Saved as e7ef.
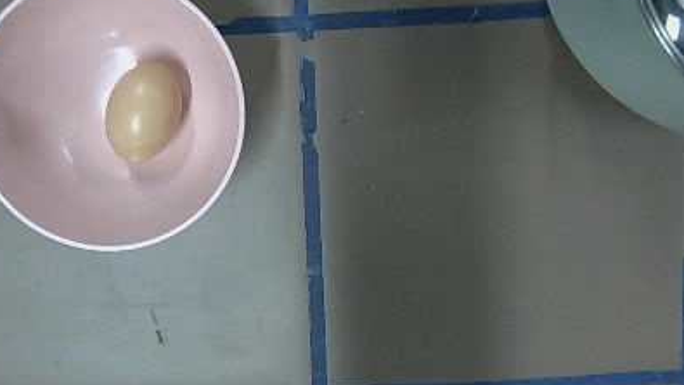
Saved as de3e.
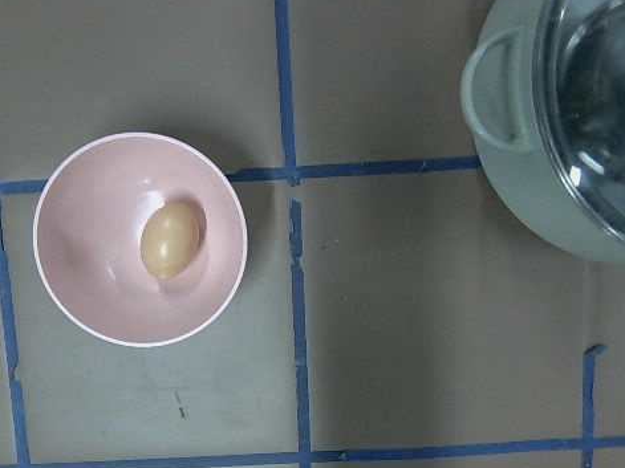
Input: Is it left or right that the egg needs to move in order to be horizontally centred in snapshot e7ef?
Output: Right.
